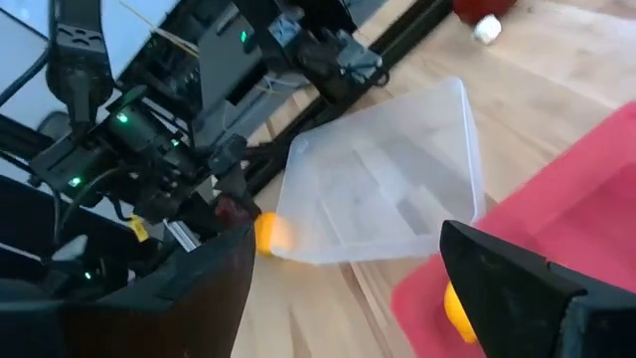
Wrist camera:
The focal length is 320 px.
what depth is pixel (455, 118) at
Round it. Use a full sentence.

The photo places pixel (455, 118) at a depth of 41 cm.

is pixel (598, 108) behind pixel (116, 271) depth-wise

no

Distance from pixel (116, 271) to pixel (383, 230)? Round it. Use a full sentence.

The estimated distance from pixel (116, 271) to pixel (383, 230) is 62 cm.

Tell me the distance from the viewpoint to pixel (383, 230). Round it. Use a full sentence.

In this image, the depth of pixel (383, 230) is roughly 40 cm.

Taking depth into account, what's the distance between pixel (386, 145) and pixel (353, 124)? Round it. Use a full sentence.

Going straight from pixel (386, 145) to pixel (353, 124) covers 6 cm.

